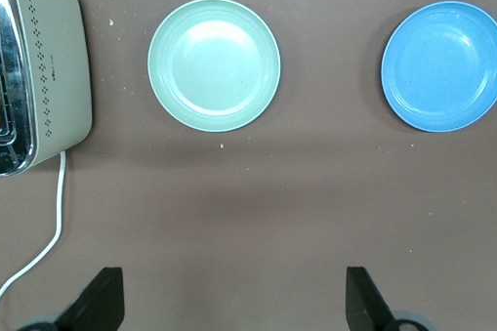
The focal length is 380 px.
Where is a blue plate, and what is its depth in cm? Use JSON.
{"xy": [444, 71], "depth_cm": 58.7}
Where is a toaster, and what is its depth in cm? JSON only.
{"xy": [27, 11], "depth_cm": 42.0}
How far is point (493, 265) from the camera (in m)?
0.673
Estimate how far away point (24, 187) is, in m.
0.624
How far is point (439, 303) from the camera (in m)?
0.688
